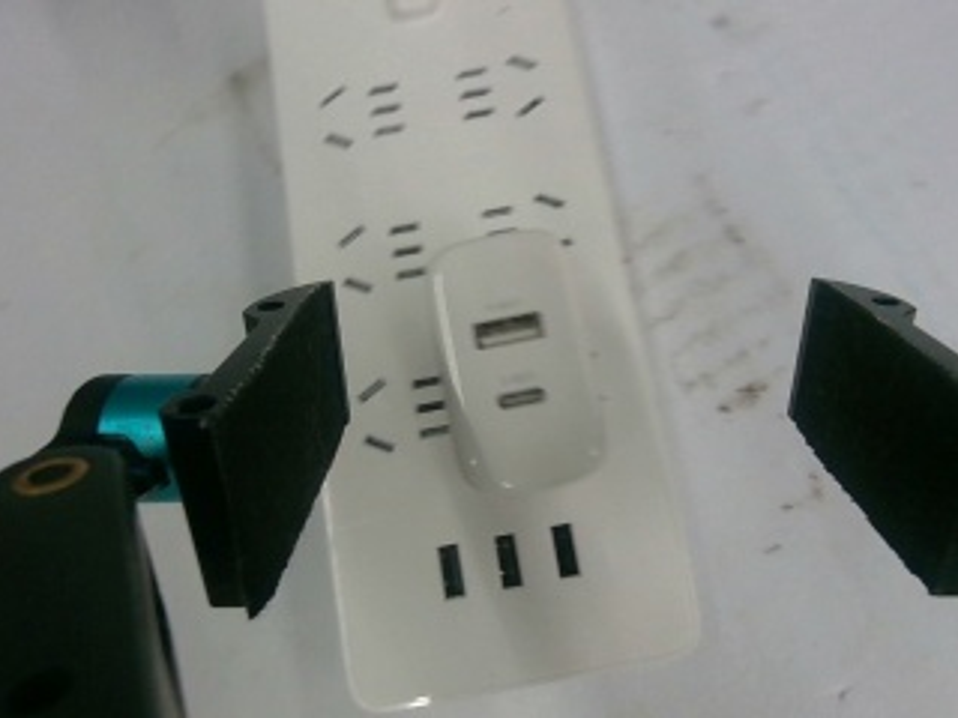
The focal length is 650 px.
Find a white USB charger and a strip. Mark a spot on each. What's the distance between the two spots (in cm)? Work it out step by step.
White USB charger: pixel (519, 372), depth ≈ 16.6 cm
Strip: pixel (483, 180), depth ≈ 17.6 cm
Difference across the image ≈ 5.2 cm
Depth difference = 17.6 − 16.6 = 1.0 cm
Straight-line distance = √(difference across the image² + depth difference²) = √(5.2² + 1.0²) = 5.3 cm
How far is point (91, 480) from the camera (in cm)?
6.6
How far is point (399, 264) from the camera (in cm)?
17.2
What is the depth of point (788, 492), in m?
0.19
